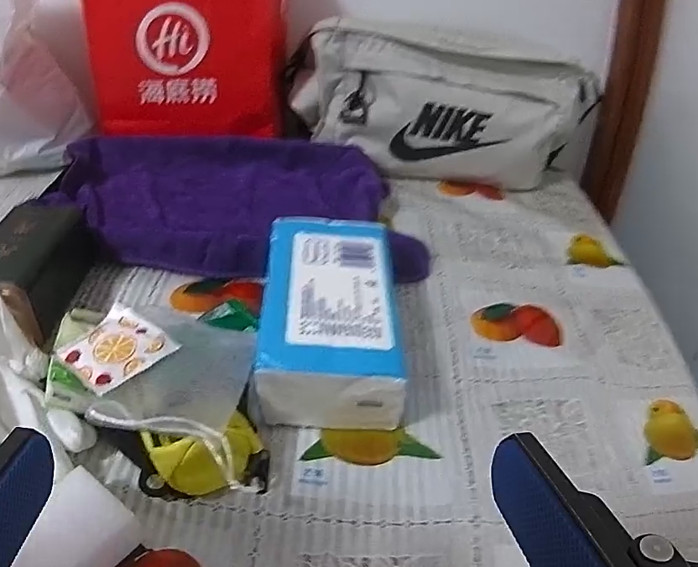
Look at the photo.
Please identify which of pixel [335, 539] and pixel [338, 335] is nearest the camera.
pixel [335, 539]
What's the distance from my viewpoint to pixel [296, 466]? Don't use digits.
thirty centimetres
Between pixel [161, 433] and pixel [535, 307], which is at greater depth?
pixel [535, 307]
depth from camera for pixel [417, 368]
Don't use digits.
thirty-eight centimetres
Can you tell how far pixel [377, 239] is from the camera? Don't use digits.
thirty-nine centimetres
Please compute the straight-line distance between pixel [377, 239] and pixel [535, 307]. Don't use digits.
sixteen centimetres
